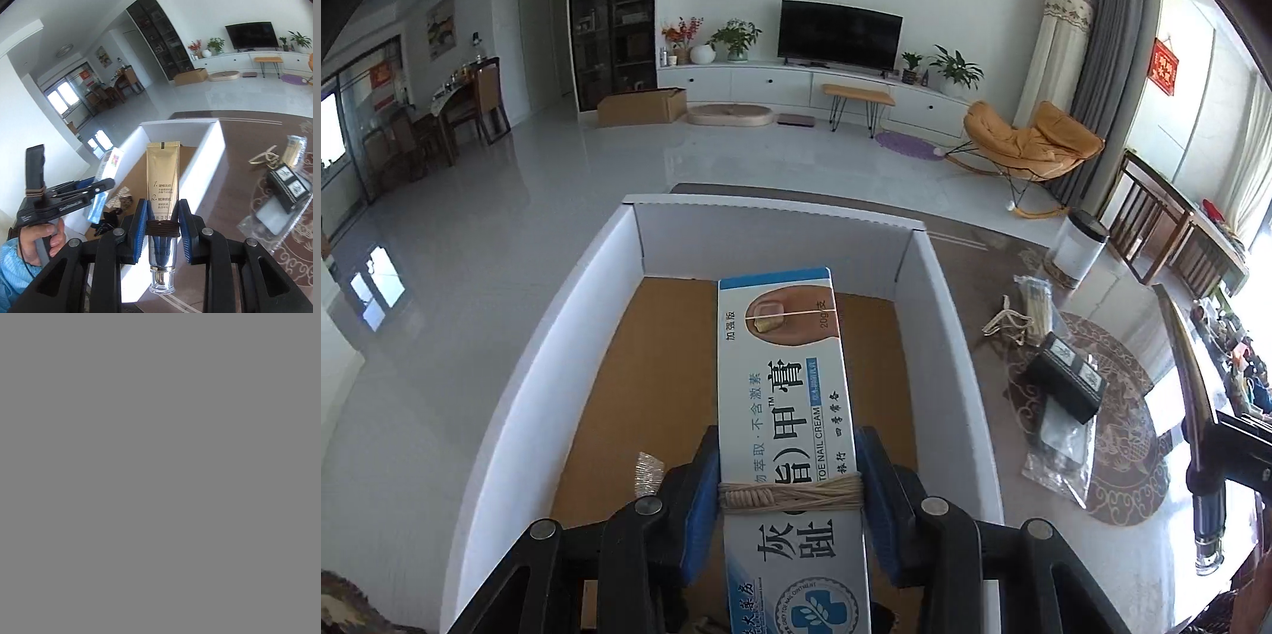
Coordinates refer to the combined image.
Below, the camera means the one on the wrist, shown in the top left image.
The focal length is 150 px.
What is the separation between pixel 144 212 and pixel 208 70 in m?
3.132

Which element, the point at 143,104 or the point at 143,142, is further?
the point at 143,104

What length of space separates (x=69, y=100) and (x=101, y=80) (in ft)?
4.574

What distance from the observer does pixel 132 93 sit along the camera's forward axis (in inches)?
170.28

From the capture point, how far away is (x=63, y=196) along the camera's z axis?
189mm

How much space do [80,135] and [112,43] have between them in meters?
2.957

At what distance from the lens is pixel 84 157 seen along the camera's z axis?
256.8cm

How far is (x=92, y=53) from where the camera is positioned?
3.947 m

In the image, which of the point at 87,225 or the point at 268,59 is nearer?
the point at 87,225

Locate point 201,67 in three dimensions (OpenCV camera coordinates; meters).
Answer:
(0.888, -1.819, 2.528)

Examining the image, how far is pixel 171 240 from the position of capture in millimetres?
100

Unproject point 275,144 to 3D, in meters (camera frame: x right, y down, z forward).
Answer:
(0.342, -0.042, 0.329)

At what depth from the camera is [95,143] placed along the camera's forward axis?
9.053ft

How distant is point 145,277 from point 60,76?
19.140 feet

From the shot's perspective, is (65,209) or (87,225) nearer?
(65,209)

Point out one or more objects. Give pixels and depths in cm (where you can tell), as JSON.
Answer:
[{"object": "gold tube", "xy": [163, 168], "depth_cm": 12.4}, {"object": "dark patterned table", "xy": [231, 192], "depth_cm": 30.9}, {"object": "black picture box", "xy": [288, 188], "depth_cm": 19.8}, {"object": "carton", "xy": [108, 166], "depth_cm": 26.1}, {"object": "blue sleeve", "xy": [9, 262]}, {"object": "clear plastic packet", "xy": [272, 221]}]

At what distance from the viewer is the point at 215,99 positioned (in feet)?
6.025

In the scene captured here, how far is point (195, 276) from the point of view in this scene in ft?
0.695
